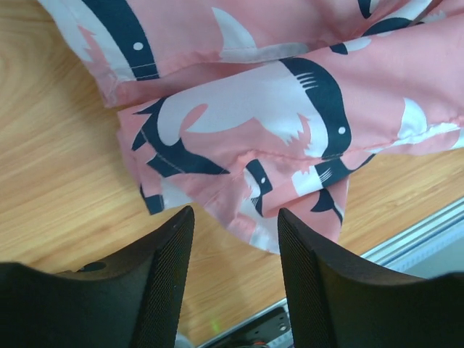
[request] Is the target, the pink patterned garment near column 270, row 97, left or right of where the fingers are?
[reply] Right!
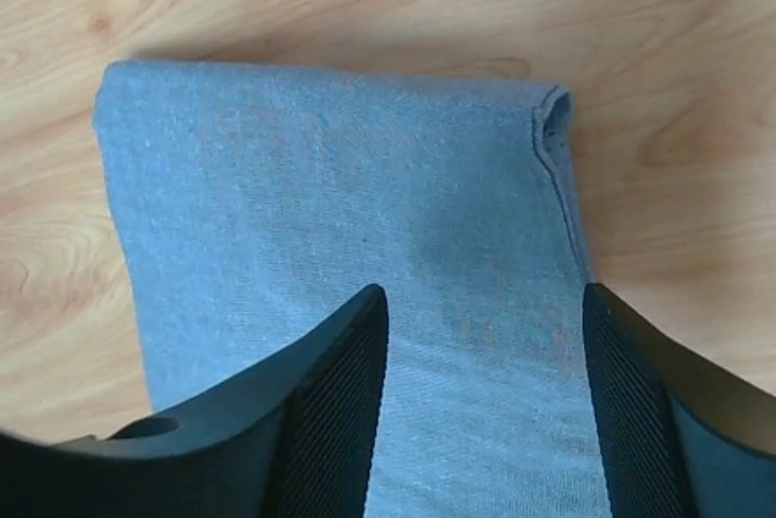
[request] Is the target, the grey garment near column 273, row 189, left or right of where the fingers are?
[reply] Left!
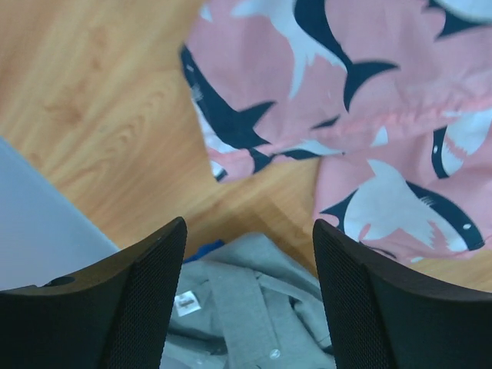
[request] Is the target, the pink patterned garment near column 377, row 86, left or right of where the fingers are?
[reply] Right!
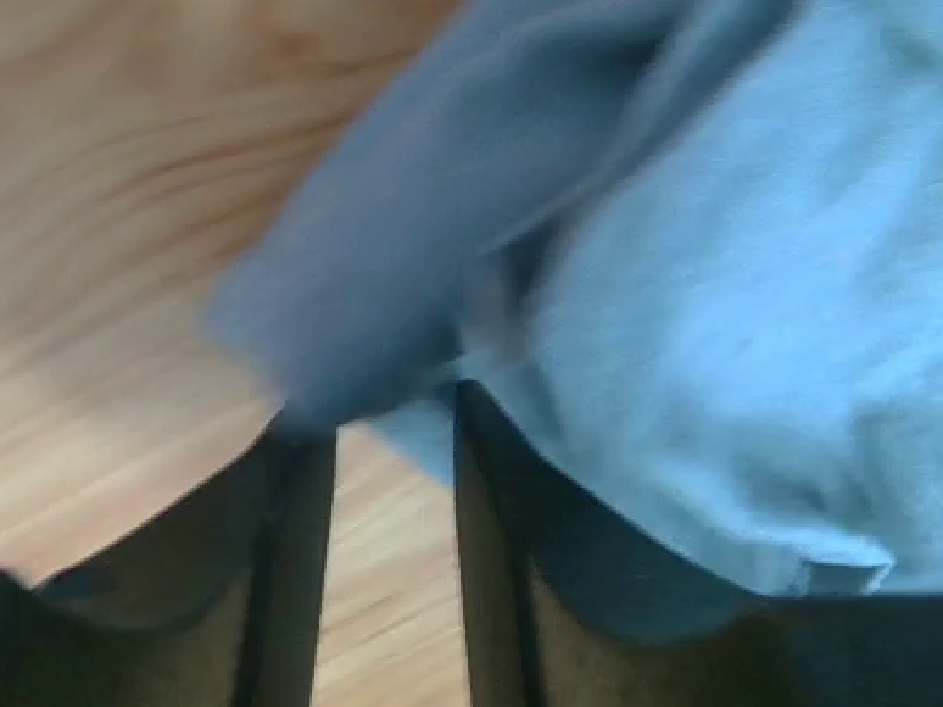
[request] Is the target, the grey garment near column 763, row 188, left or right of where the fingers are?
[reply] Right!
